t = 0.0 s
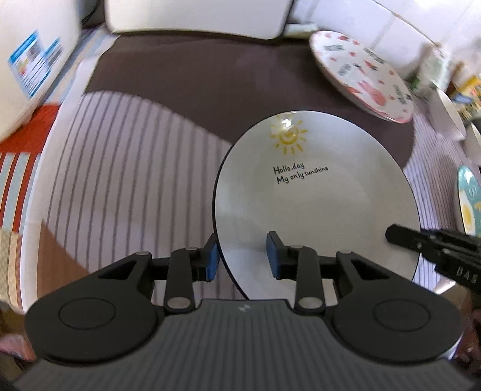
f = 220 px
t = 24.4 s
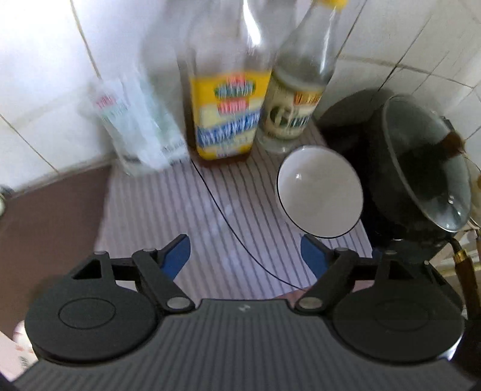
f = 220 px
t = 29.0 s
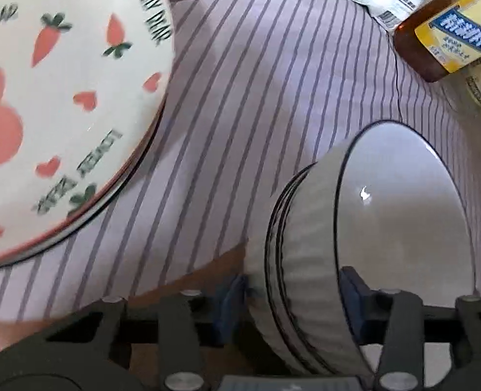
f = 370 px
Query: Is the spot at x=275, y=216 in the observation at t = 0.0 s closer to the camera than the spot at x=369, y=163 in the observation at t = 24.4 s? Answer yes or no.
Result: Yes.
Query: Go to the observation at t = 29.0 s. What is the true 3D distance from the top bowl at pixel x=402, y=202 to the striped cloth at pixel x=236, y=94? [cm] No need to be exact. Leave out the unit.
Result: 13
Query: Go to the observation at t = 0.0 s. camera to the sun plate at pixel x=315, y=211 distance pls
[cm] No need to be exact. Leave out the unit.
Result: 18
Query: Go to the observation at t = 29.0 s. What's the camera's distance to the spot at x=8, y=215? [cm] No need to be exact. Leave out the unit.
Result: 13
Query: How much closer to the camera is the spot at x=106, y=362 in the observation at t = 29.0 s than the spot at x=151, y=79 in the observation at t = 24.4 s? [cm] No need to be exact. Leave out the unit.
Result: 15
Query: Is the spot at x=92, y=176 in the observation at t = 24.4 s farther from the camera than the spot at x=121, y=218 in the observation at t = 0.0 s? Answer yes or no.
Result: Yes.
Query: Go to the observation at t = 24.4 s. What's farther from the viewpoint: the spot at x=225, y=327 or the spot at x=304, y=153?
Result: spot at x=304, y=153
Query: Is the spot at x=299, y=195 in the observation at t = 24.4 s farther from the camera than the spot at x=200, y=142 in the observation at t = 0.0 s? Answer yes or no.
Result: Yes.
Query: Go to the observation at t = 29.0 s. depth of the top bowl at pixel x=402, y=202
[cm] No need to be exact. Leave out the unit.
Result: 17
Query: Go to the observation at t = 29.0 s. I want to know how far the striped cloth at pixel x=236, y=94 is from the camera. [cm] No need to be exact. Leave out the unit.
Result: 24
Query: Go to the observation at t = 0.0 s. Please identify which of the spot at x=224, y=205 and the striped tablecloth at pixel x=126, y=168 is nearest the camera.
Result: spot at x=224, y=205
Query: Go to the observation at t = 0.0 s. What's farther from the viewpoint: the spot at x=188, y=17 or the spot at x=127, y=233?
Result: spot at x=188, y=17
